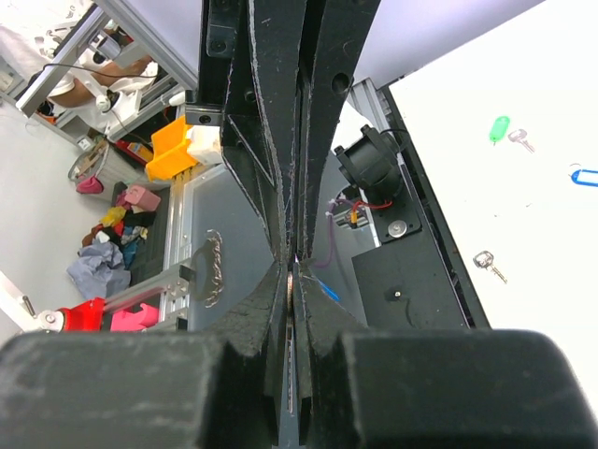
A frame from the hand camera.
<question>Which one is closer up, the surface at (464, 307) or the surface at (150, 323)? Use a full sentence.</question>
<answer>Out of the surface at (464, 307) and the surface at (150, 323), closest to the camera is the surface at (464, 307).</answer>
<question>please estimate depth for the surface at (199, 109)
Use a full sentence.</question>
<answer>The depth at the surface at (199, 109) is 18.5 cm.</answer>
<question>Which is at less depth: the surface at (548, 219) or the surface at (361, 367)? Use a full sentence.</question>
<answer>In the comparison between the surface at (548, 219) and the surface at (361, 367), the closer to the camera is the surface at (361, 367).</answer>
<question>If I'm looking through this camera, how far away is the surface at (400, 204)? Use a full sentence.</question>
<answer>Looking through the camera, the surface at (400, 204) is about 60.3 cm away.</answer>
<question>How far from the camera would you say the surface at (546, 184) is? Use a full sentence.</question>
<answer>The distance between the lens and the surface at (546, 184) is 50.4 cm.</answer>
